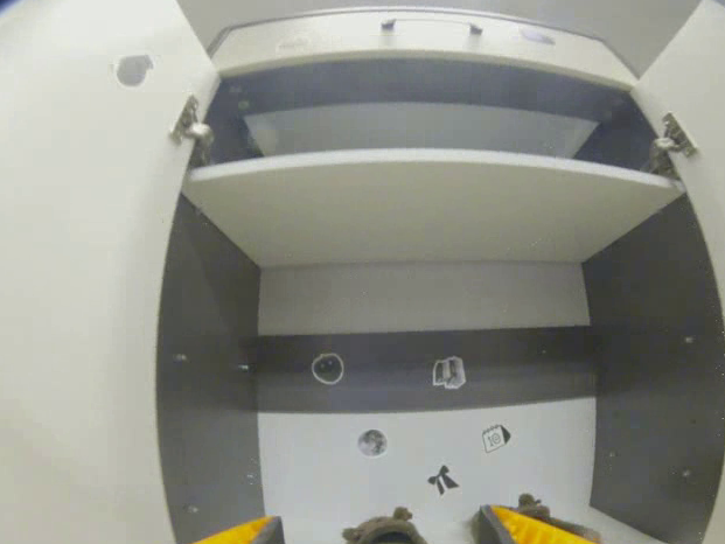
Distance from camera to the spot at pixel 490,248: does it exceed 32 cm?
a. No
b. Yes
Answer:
b
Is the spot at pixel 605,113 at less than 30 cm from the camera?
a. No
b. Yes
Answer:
a
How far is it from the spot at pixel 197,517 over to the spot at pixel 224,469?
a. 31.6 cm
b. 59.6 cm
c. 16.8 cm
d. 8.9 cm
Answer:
d
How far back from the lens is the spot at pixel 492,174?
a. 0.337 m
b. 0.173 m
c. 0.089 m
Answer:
a
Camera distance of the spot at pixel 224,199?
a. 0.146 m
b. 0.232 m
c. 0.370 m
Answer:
c
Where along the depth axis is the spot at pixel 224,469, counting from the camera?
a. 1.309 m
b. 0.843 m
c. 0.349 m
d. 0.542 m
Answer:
c
